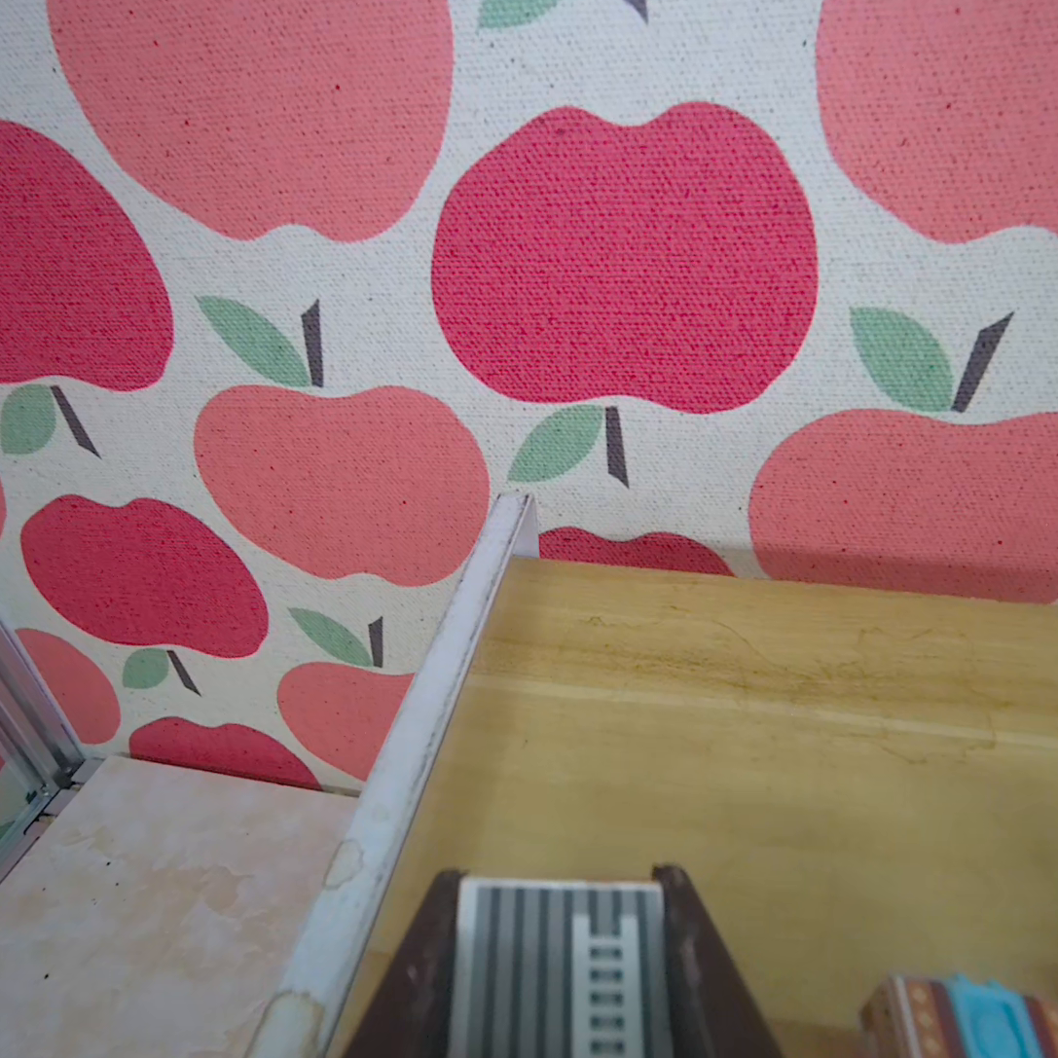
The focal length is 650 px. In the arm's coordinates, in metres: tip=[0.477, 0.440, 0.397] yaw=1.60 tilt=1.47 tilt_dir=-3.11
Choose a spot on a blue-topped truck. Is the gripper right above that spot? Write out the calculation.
Blue-topped truck: at (988, 1036)
Spot straight below the gripper: (563, 1045)
Gap right in the picture ≈ 0.060 m
Gap up in the picture ≈ -0.013 m
Picture right, in the arm's axes = (cos(yaw), sin(yaw)) = (cos(1.60), sin(1.60)) = (-0.029, 1.000)
Picture up, in the arm's axes = (-sin(yaw), cos(yaw)) = (-1.000, -0.029)
Move = gap right × picture right + gap up × picture up = 0.060 × (-0.029, 1.000) + (-0.013) × (-1.000, -0.029) = (0.011, 0.060) m
Goal = tip + move = (0.477, 0.440) + (0.011, 0.060) = (0.488, 0.500) m
Distance to move = √(0.011² + 0.060²) = 0.061 m
Lined up (within 0.02 m)? 0.061 ≥ 0.02, so no
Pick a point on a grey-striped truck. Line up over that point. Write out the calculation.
Grey-striped truck: at (558, 994)
Spot straight below the gripper: (563, 1045)
Gap right in the picture ≈ 0.002 m
Gap up in the picture ≈ -0.016 m (as if seen from straight overhead; perspective puts the point's pixel above the landing spot)
Picture right, in the arm's axes = (cos(yaw), sin(yaw)) = (cos(1.60), sin(1.60)) = (-0.029, 1.000)
Picture up, in the arm's axes = (-sin(yaw), cos(yaw)) = (-1.000, -0.029)
Move = gap right × picture right + gap up × picture up = 0.002 × (-0.029, 1.000) + (-0.016) × (-1.000, -0.029) = (0.016, 0.002) m
Goal = tip + move = (0.477, 0.440) + (0.016, 0.002) = (0.493, 0.442) m
Distance to move = √(0.016² + 0.002²) = 0.016 m
Lined up before moving (within 0.02 m)? 0.016 < 0.02, so yes
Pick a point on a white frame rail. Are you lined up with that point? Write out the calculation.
White frame rail: at (421, 744)
Spot straight below the gripper: (563, 1045)
Gap right in the picture ≈ -0.028 m
Gap up in the picture ≈ 0.043 m
Picture right, in the arm's axes = (cos(yaw), sin(yaw)) = (cos(1.60), sin(1.60)) = (-0.029, 1.000)
Picture up, in the arm's axes = (-sin(yaw), cos(yaw)) = (-1.000, -0.029)
Move = gap right × picture right + gap up × picture up = -0.028 × (-0.029, 1.000) + 0.043 × (-1.000, -0.029) = (-0.042, -0.029) m
Goal = tip + move = (0.477, 0.440) + (-0.042, -0.029) = (0.435, 0.411) m
Distance to move = √((-0.042)² + (-0.029)²) = 0.051 m
Lined up (within 0.02 m)? 0.051 ≥ 0.02, so no
